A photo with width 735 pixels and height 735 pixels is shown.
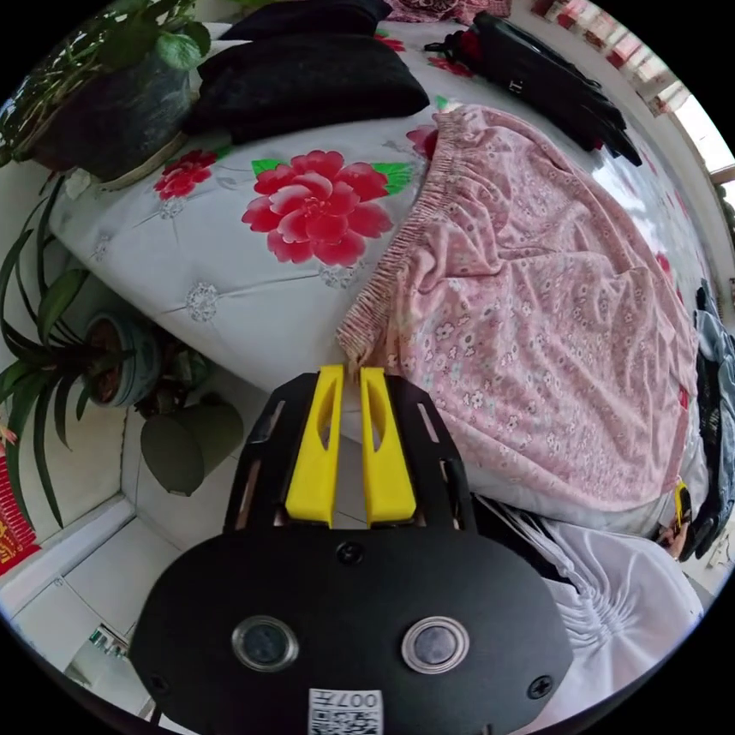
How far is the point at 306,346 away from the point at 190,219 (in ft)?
0.567

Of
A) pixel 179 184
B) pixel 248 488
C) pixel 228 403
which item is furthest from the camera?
pixel 228 403

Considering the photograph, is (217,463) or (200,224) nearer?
(200,224)

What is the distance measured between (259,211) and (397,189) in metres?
0.126

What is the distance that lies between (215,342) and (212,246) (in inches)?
3.38

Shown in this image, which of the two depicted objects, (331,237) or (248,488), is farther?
(331,237)

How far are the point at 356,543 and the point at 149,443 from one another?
954mm

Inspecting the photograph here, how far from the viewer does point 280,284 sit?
0.576 ft

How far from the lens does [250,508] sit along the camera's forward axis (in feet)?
0.189

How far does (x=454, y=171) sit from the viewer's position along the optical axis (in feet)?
0.584

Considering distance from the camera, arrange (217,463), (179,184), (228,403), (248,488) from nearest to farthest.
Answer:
1. (248,488)
2. (179,184)
3. (217,463)
4. (228,403)

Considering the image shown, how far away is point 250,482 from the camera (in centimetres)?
6.4

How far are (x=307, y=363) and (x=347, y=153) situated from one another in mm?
209

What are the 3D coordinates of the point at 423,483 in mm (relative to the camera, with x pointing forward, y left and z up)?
(68, -18, -36)

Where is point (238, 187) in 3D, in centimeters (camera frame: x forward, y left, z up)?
(16.8, 12.0, 17.1)

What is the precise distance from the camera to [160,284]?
165mm

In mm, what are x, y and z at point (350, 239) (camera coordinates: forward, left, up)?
(182, 13, 106)

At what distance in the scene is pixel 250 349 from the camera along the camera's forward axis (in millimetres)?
180

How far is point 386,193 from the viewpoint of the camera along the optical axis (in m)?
0.186

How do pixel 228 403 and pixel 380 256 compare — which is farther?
pixel 228 403

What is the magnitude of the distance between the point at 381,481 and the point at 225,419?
1.007 m

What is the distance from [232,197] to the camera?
168 millimetres

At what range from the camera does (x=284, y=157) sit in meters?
0.173
